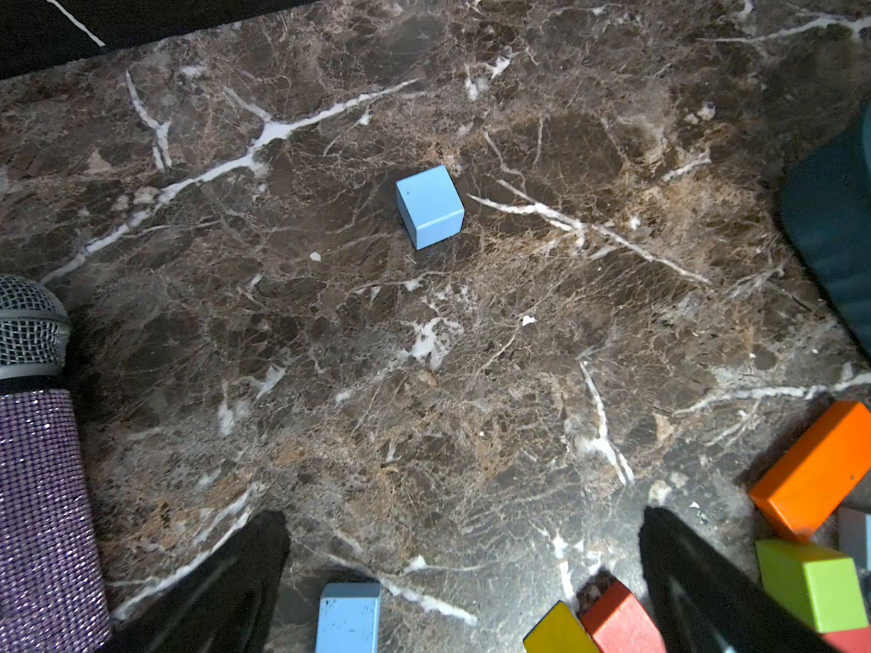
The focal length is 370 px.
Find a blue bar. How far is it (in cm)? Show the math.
Location: (348, 619)
Opposite edges: (318, 614), (379, 618)
Apparent size = √((379 - 318)² + (618 - 614)²) = 61 px
Real size ≈ 2.9 cm
Depth = focal length · real size / apparent size = 370 · 2.9 / 61 = 17.6 cm
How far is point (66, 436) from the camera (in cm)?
17.3
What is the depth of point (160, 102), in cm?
23.3
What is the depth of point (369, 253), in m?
0.227
